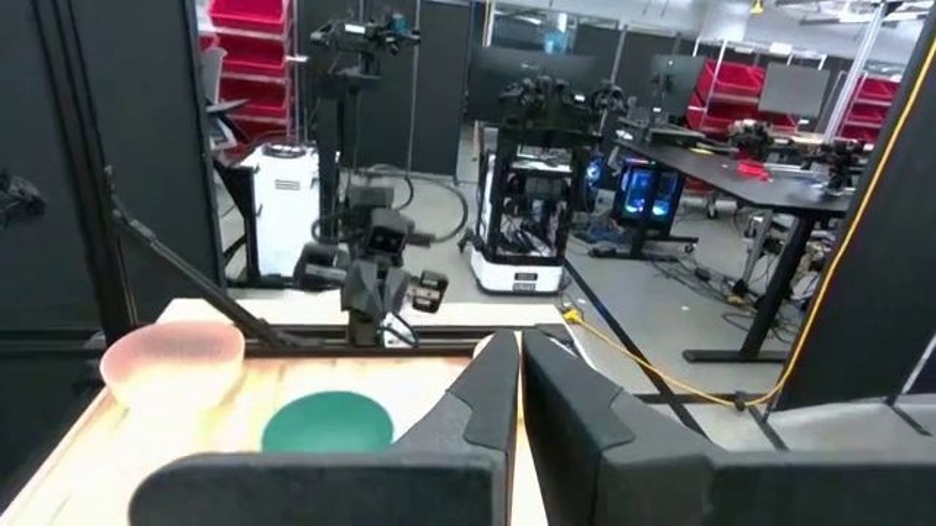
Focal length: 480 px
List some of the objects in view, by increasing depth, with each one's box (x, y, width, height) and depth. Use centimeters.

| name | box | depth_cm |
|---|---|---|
| green bowl | [262, 392, 131, 61] | 59.3 |
| pink translucent bowl | [99, 321, 147, 90] | 70.8 |
| black desk | [619, 140, 231, 224] | 217.2 |
| computer monitor | [467, 47, 134, 76] | 257.4 |
| computer monitor | [648, 54, 58, 63] | 353.7 |
| red storage bin | [218, 34, 69, 43] | 390.4 |
| red storage bin | [221, 77, 69, 44] | 407.5 |
| computer monitor | [758, 63, 71, 55] | 424.3 |
| red storage bin | [857, 79, 41, 22] | 436.0 |
| red storage bin | [845, 104, 41, 20] | 444.7 |
| red storage bin | [699, 60, 66, 38] | 480.4 |

